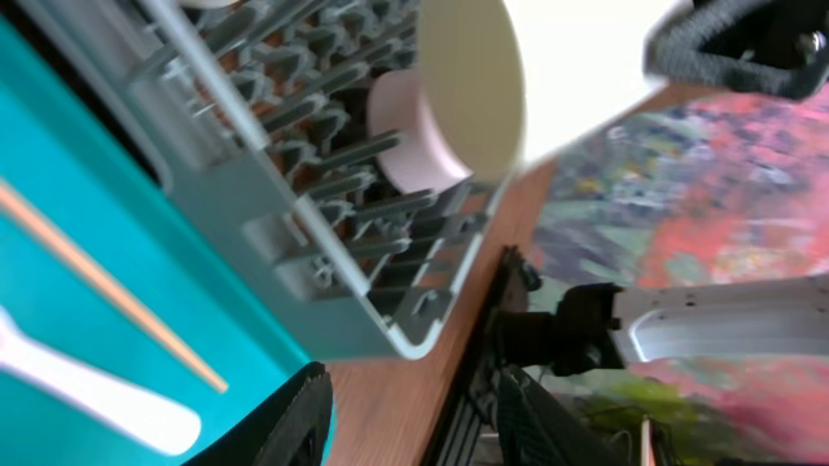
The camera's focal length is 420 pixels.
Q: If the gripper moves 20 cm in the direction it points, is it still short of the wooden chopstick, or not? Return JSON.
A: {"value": false}
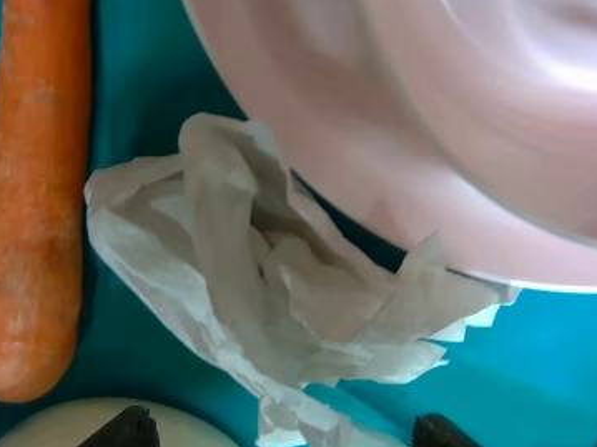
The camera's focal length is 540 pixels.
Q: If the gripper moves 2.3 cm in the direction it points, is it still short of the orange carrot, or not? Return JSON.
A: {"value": true}
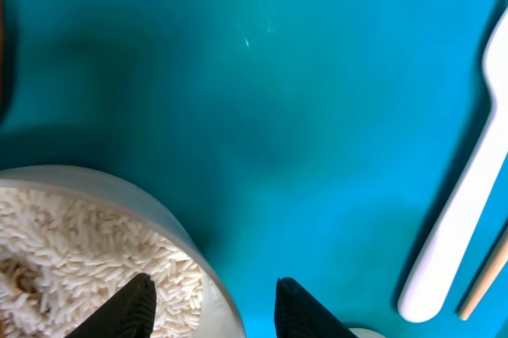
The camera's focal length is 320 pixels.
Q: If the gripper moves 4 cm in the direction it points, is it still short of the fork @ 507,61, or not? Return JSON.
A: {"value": true}
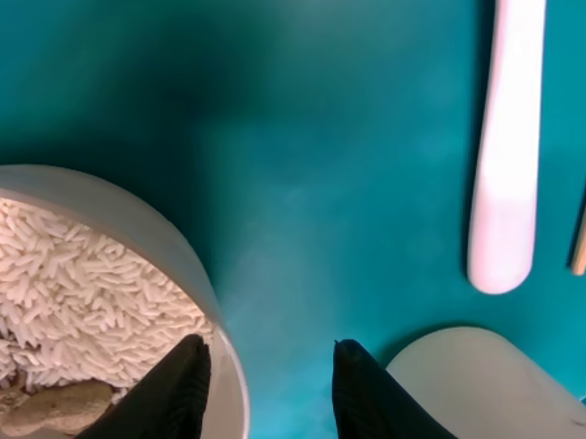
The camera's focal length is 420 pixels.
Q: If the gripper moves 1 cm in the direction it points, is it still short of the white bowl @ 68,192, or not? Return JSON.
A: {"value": true}
